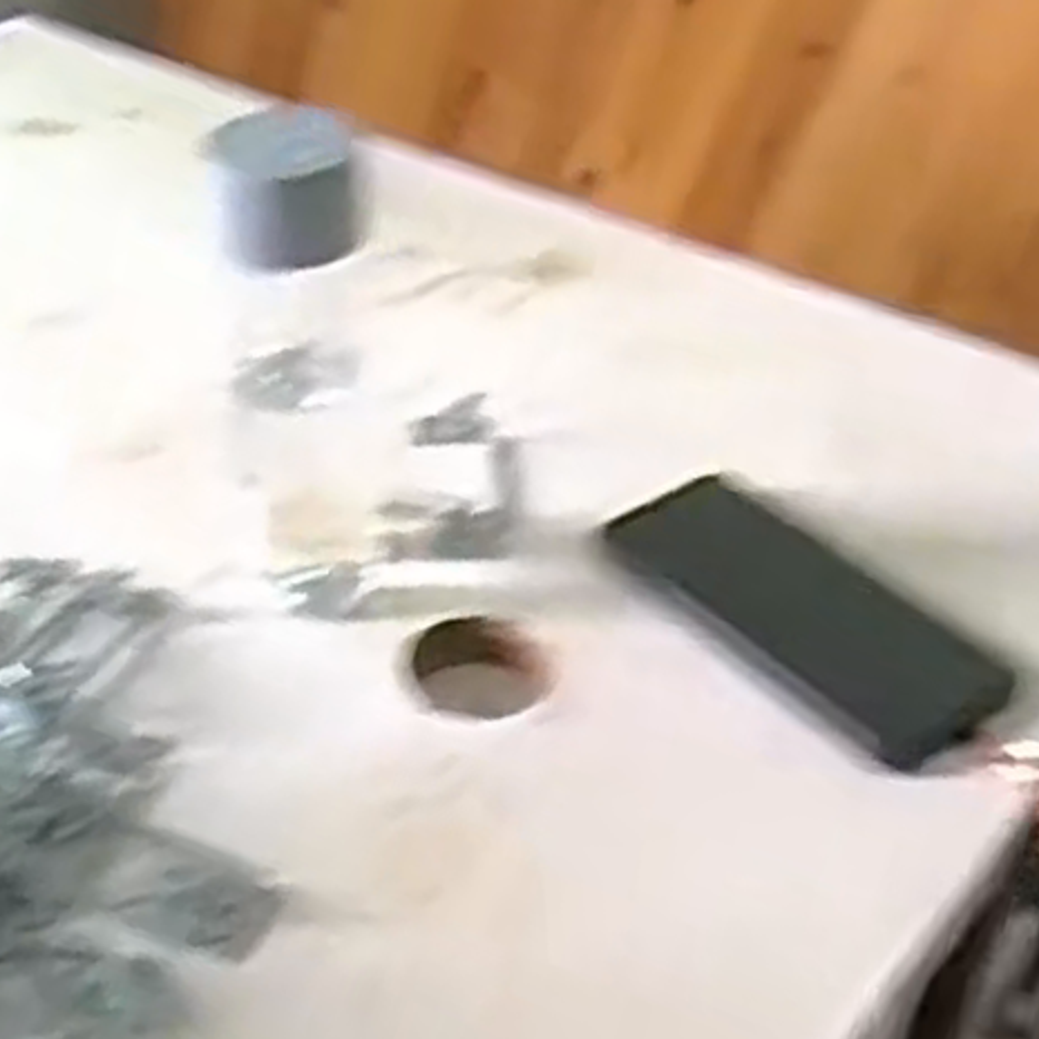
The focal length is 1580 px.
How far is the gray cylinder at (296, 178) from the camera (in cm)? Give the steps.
Opposite edges: (285, 103), (285, 273)
Real size ≈ 6.0 cm
Size in pixels = 273 - 103 = 170 px
Depth = focal length * real size / size in pixels = 1580 * 6.0 / 170 = 55.8 cm
